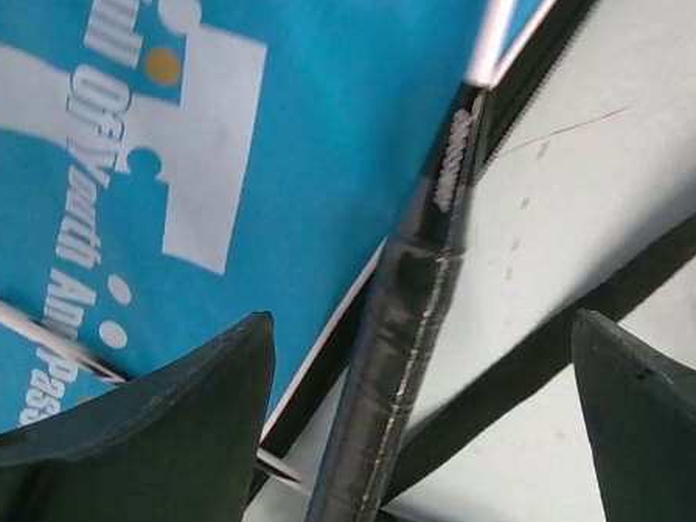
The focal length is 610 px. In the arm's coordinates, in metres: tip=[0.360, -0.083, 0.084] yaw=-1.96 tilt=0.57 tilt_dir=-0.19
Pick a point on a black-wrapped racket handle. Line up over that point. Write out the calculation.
Black-wrapped racket handle: at (423, 250)
Going straight down, the gripper lands at: (438, 276)
Error right in the image: about -0.004 m
Error up in the image: about 0.007 m
Image right, in the arm's axes = (cos(yaw), sin(yaw)) = (cos(-1.96), sin(-1.96)) = (-0.379, -0.925)
Image up, in the arm's axes = (-sin(yaw), cos(yaw)) = (0.925, -0.379)
Move = error right * image right + error up * image up = -0.004 * (-0.379, -0.925) + 0.007 * (0.925, -0.379) = (0.008, 0.001) m
Goal = tip + move = (0.360, -0.083) + (0.008, 0.001) = (0.368, -0.082) m
Length of the move = sqrt(0.008^2 + 0.001^2) = 0.008 m
Lined up before the move (within 0.02 m)? 0.008 < 0.02, so yes
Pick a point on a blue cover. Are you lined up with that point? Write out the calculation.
Blue cover: at (219, 61)
Going straight down, the gripper lands at: (438, 276)
Error right in the image: about -0.071 m
Error up in the image: about 0.060 m
Image right, in the arm's axes = (cos(yaw), sin(yaw)) = (cos(-1.96), sin(-1.96)) = (-0.379, -0.925)
Image up, in the arm's axes = (-sin(yaw), cos(yaw)) = (0.925, -0.379)
Move = error right * image right + error up * image up = -0.071 * (-0.379, -0.925) + 0.060 * (0.925, -0.379) = (0.082, 0.043) m
Goal = tip + move = (0.360, -0.083) + (0.082, 0.043) = (0.442, -0.040) m
Length of the move = sqrt(0.082^2 + 0.043^2) = 0.093 m
Lined up (within 0.02 m)? 0.093 >= 0.02, so no
